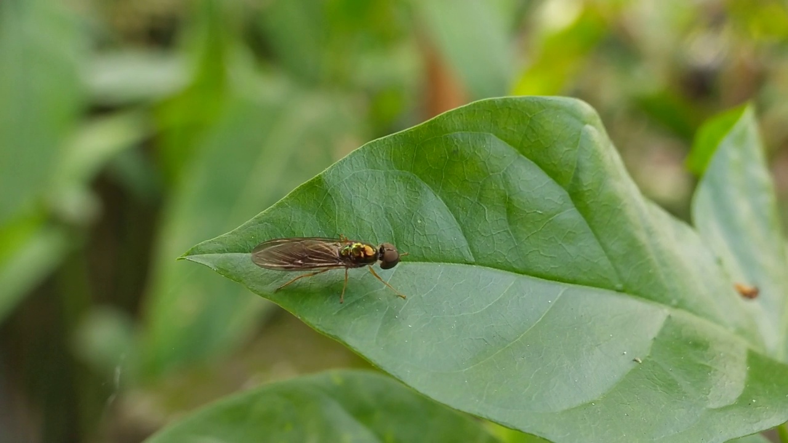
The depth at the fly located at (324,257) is 58 mm.
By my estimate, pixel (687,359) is 49 mm from the camera.
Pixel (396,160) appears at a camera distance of 49 mm.
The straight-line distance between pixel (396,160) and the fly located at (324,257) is 12 mm.
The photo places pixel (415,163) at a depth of 49 mm.
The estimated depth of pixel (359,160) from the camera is 48 mm.
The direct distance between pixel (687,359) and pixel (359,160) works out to 22 mm.
